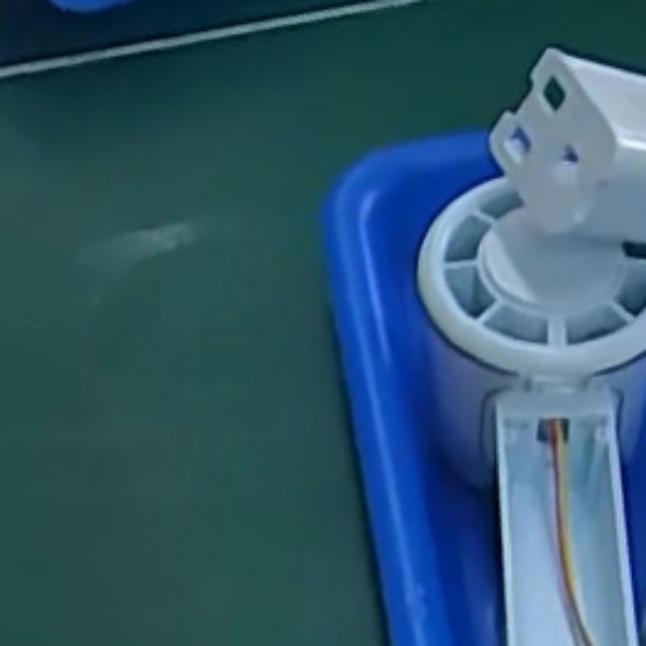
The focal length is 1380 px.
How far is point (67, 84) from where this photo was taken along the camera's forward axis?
1.450 feet

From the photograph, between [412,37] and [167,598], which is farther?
[412,37]

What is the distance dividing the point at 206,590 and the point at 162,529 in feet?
0.066

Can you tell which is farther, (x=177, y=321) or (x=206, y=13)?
(x=206, y=13)

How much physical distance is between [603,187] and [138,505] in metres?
0.142

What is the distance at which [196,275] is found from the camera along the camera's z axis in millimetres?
386

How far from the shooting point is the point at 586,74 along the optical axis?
278 millimetres

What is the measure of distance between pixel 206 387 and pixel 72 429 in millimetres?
36

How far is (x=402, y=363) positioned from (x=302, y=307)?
1.96 inches

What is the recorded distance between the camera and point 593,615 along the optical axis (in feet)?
0.932

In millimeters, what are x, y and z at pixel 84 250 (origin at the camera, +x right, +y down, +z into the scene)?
(-65, -20, 383)

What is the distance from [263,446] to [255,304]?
0.152ft

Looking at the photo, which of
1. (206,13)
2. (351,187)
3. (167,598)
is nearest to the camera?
(167,598)

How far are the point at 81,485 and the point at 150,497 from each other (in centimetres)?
1.8

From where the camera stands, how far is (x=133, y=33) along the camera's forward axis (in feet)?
1.465

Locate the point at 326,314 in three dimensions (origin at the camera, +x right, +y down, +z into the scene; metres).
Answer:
(0.001, -0.002, 0.370)

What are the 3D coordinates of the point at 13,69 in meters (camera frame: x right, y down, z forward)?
(-0.097, -0.079, 0.443)

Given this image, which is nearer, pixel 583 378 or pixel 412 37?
pixel 583 378

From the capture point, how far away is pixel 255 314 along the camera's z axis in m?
0.375

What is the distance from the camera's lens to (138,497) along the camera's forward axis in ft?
1.114

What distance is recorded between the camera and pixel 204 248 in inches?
15.50

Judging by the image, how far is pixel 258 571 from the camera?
12.92 inches

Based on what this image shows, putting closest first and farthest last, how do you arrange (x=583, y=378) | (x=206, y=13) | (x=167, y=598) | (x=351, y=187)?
(x=583, y=378)
(x=167, y=598)
(x=351, y=187)
(x=206, y=13)
